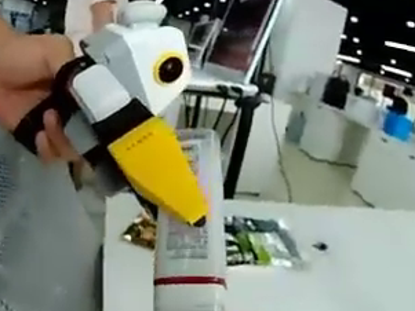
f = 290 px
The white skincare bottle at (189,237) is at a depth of eleven centimetres.
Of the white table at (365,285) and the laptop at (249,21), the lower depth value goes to the white table.
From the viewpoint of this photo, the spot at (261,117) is two hundred two centimetres away.
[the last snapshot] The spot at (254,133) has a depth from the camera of two hundred five centimetres.
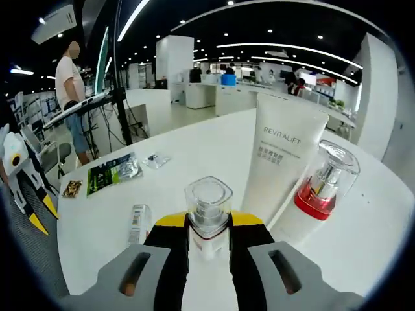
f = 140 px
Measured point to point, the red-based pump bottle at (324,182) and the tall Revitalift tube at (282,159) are four centimetres apart.
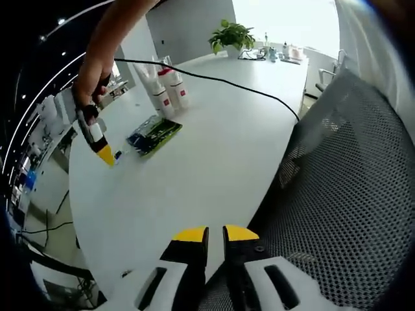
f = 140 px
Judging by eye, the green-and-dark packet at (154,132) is thirty-one centimetres from the camera.
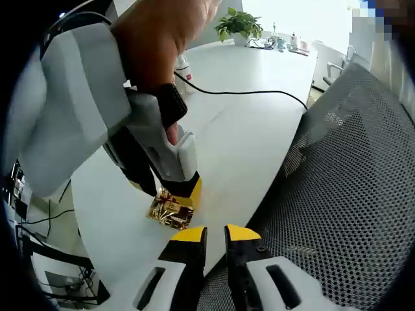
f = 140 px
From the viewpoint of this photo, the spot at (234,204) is sixteen centimetres away.
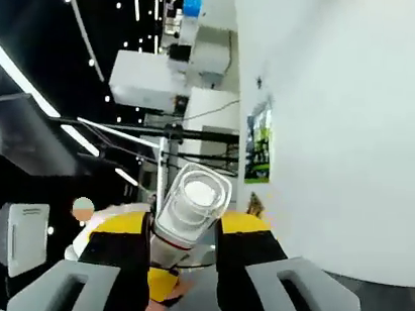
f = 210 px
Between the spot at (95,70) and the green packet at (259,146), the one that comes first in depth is the green packet at (259,146).
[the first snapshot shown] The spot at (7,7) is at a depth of three hundred eighty centimetres.
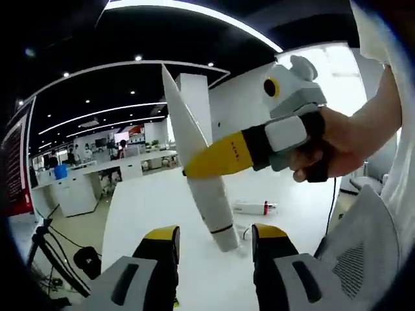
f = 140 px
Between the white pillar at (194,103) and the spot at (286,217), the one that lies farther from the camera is the white pillar at (194,103).
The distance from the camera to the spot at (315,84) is ten centimetres.
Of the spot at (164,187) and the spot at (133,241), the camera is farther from the spot at (164,187).
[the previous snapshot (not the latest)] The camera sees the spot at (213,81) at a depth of four hundred nineteen centimetres.
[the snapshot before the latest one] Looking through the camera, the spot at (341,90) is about nineteen centimetres away.
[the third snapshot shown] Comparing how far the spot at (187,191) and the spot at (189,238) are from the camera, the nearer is the spot at (189,238).
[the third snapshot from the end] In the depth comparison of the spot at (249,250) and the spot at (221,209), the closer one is the spot at (249,250).
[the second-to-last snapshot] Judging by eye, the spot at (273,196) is thirty-two centimetres from the camera.
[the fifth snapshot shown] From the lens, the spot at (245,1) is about fifty-two centimetres away.
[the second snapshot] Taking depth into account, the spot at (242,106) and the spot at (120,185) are two hundred sixty-four centimetres apart.
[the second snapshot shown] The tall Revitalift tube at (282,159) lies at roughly ten centimetres from the camera.
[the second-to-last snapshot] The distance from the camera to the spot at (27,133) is forty-eight centimetres.
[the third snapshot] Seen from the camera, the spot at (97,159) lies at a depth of thirty-one centimetres.
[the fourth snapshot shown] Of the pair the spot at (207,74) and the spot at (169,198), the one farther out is the spot at (207,74).
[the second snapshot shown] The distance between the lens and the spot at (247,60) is four hundred fifty-six centimetres.
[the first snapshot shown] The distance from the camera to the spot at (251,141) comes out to two hundred six centimetres.
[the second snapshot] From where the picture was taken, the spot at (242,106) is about two hundred fifty-four centimetres away.
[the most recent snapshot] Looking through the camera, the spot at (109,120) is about four hundred fifty-four centimetres away.
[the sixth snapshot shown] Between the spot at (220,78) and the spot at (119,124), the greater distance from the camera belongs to the spot at (119,124).
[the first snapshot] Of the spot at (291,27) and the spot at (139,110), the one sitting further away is the spot at (291,27).
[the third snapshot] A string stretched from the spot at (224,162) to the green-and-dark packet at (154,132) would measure twenty centimetres.
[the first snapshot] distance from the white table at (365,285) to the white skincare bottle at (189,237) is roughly thirty-six centimetres
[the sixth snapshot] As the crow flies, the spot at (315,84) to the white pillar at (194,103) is three hundred twelve centimetres.
